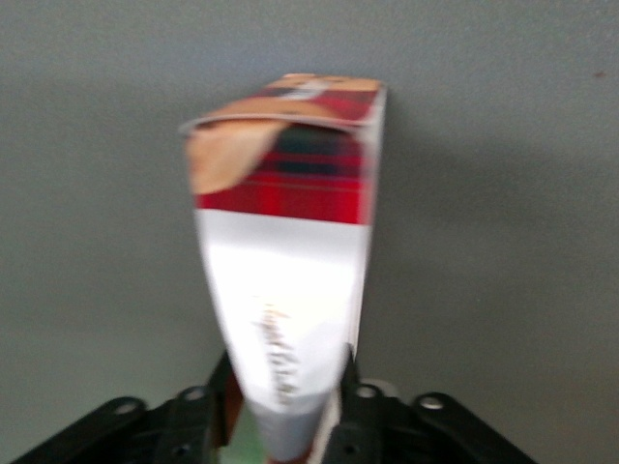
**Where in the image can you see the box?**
(289, 261)

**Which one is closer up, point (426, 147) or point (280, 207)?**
point (280, 207)

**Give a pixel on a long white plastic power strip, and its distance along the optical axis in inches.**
not in frame

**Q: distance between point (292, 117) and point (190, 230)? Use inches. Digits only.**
4.8

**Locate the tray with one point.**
tray not found

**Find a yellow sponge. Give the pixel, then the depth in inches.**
can't see any yellow sponge

